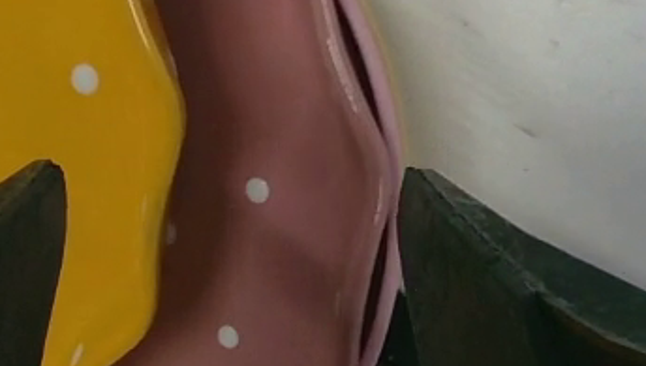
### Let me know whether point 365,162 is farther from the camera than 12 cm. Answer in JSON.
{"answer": true}

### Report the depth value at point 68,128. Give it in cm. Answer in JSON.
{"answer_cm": 19.6}

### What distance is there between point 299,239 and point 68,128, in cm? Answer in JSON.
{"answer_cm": 6.3}

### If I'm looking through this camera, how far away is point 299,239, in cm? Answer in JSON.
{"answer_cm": 18.8}

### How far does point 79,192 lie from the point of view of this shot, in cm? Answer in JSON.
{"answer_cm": 20.0}

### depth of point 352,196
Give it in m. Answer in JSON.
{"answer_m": 0.177}

